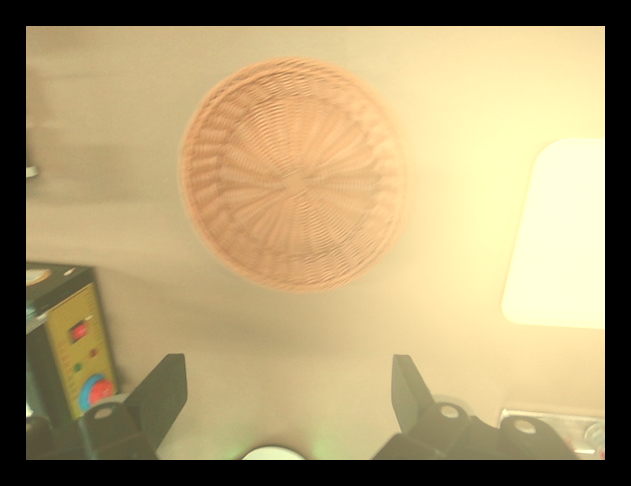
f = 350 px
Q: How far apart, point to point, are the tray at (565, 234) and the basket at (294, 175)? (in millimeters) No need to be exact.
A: 378 millimetres
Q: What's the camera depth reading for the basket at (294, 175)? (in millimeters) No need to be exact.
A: 479 millimetres
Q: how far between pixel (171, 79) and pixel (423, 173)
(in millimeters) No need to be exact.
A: 355 millimetres
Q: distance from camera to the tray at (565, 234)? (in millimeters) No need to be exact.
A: 476 millimetres
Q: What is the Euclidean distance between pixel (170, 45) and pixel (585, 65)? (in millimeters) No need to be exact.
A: 502 millimetres
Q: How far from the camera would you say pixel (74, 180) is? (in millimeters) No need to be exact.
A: 521 millimetres
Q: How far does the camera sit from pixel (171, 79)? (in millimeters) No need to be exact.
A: 458 millimetres
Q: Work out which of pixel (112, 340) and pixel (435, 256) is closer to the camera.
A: Pixel (435, 256)
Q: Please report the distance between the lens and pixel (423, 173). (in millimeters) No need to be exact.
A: 467 millimetres
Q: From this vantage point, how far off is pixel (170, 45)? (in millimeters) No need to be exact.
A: 443 millimetres
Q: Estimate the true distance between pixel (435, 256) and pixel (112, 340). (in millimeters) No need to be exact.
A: 568 millimetres
